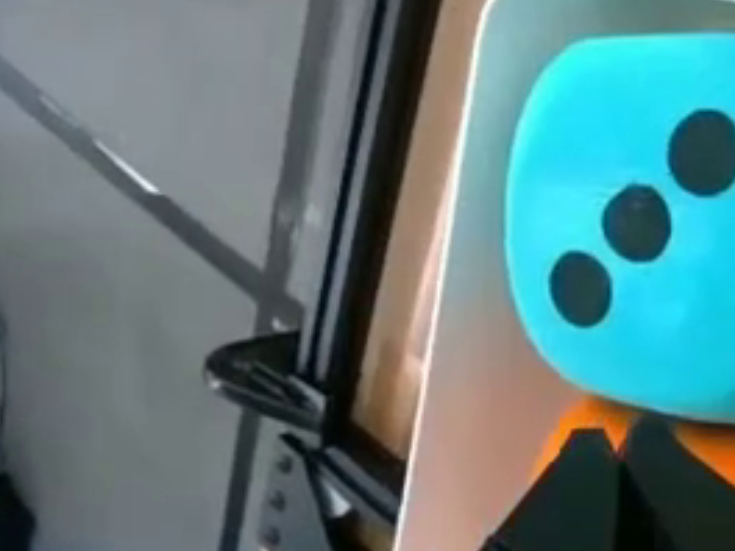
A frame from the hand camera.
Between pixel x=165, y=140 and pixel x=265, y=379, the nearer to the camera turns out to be pixel x=265, y=379.
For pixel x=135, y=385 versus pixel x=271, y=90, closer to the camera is pixel x=271, y=90.
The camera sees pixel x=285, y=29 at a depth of 174 cm.
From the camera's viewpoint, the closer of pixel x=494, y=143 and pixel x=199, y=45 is pixel x=494, y=143.
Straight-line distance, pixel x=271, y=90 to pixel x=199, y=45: 26 cm.
